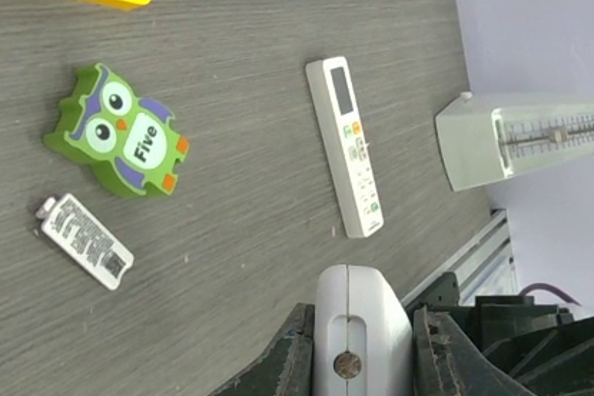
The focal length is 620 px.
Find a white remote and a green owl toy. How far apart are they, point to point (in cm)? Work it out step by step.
White remote: pixel (331, 85), depth: about 49.3 cm
Green owl toy: pixel (112, 135), depth: about 32.0 cm
Offset across the image: about 12.0 cm
Depth offset = 49.3 - 32.0 = 17.3 cm
Distance = sqrt(offset across the image^2 + depth offset^2) = sqrt(12.0^2 + 17.3^2) = 21.1 cm
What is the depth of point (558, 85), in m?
0.78
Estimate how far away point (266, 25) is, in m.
0.46
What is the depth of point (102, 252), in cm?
32.8
